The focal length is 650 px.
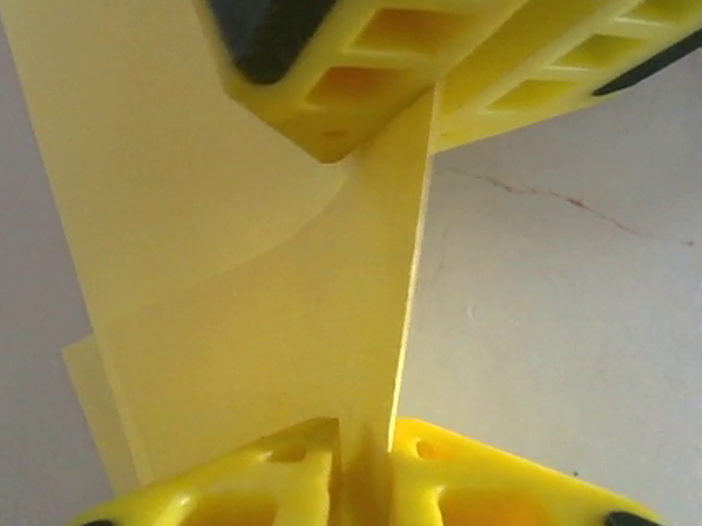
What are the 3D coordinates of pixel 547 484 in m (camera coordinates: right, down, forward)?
(0.021, 0.024, 0.072)

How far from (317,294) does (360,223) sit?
0.052 ft

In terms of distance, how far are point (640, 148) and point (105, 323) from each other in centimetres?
11.4

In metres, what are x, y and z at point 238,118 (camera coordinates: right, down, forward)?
(-0.024, -0.031, 0.136)

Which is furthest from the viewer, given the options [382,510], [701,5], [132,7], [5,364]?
[132,7]

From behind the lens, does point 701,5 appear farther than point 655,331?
No

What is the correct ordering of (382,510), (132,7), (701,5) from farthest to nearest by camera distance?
(132,7), (382,510), (701,5)

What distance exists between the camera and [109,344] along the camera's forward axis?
0.119 meters

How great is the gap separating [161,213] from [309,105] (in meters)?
0.070

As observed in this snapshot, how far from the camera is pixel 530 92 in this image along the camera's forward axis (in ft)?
0.267

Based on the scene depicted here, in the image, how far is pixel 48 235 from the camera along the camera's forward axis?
125mm

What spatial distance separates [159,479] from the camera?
111 mm

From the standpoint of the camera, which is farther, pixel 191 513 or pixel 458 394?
pixel 458 394

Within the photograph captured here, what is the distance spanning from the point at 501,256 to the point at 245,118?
0.061m

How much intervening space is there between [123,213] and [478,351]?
2.90 inches

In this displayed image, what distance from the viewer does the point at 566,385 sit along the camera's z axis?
119mm

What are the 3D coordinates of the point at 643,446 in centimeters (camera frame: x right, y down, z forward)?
(5.1, 3.2, 11.5)

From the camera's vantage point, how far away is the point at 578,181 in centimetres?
13.3

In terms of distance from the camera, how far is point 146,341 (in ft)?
0.390

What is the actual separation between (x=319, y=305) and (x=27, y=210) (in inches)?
2.42

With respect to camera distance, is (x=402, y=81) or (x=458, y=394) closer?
(x=402, y=81)

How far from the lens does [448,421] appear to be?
0.116 m

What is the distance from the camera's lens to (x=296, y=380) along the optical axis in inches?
4.61
